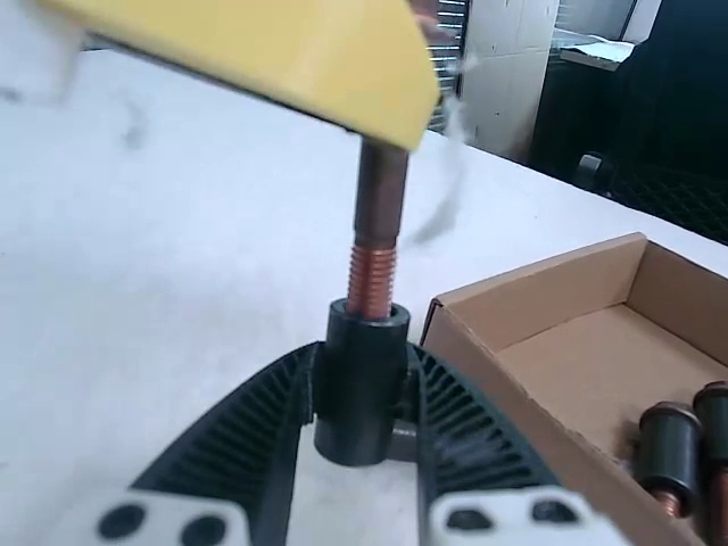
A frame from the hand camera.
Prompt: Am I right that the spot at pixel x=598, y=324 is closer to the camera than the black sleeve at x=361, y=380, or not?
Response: no

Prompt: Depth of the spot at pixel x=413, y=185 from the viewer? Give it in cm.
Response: Close to 41.0 centimetres.

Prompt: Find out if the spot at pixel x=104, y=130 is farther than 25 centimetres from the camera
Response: yes

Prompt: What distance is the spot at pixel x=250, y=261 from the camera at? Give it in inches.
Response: Looks like 11.8 inches.

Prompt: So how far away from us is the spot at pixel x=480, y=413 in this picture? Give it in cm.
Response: Close to 10.2 centimetres.

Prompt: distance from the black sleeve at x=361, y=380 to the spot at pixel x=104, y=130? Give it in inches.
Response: Looks like 15.5 inches.

